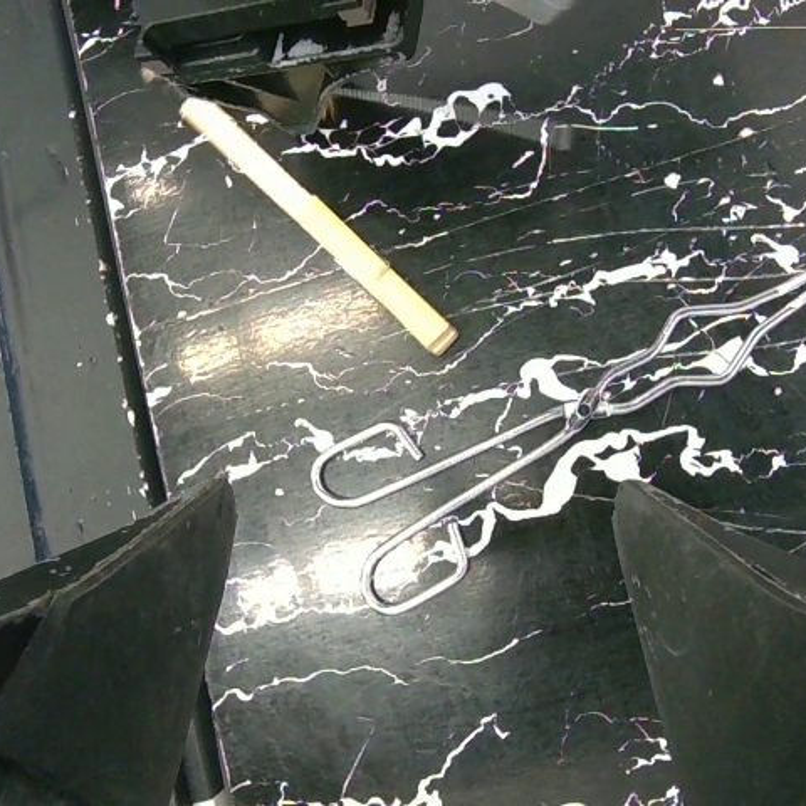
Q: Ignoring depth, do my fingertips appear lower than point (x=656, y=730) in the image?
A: no
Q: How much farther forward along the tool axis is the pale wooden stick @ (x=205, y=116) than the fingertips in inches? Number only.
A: 9.2
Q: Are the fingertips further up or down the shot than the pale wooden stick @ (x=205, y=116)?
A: down
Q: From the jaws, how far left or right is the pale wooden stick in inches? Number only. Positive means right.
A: -4.2
